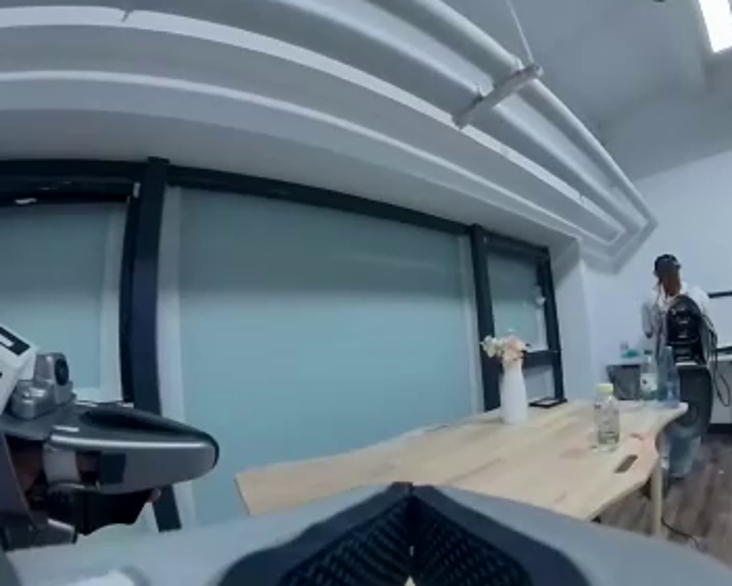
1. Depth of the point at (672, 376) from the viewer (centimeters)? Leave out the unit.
82.9
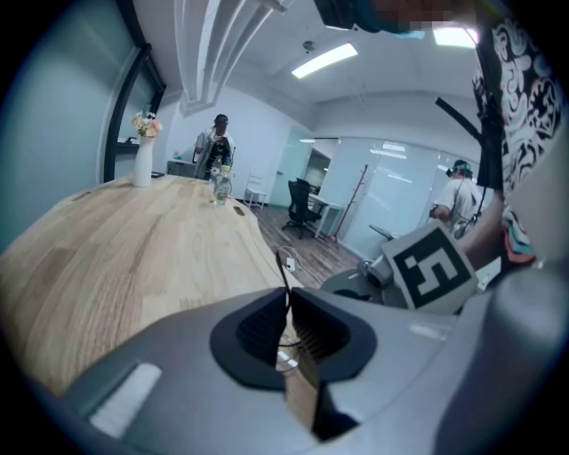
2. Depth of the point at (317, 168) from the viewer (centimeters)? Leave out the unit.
406.7
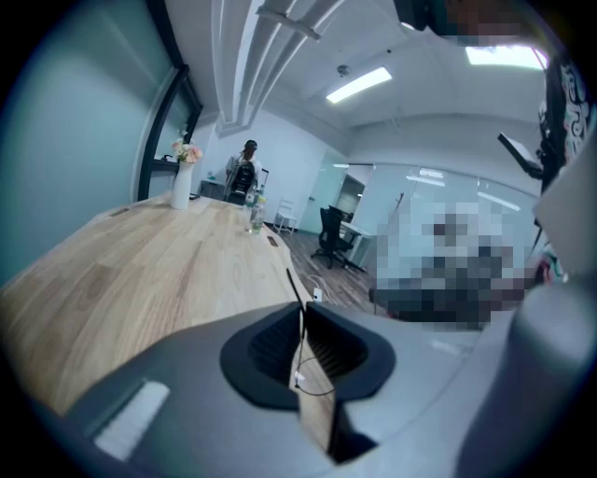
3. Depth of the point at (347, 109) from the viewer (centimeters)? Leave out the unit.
283.4
